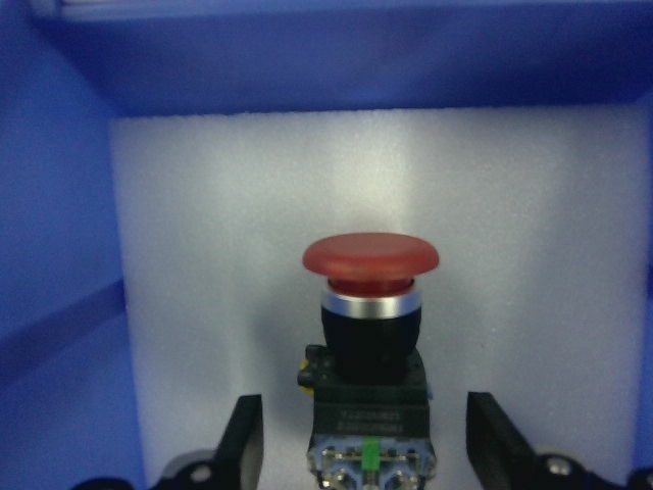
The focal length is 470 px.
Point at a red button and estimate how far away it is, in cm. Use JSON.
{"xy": [363, 264], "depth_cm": 12.8}
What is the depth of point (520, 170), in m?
0.155
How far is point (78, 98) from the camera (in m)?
0.133
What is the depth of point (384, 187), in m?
0.157
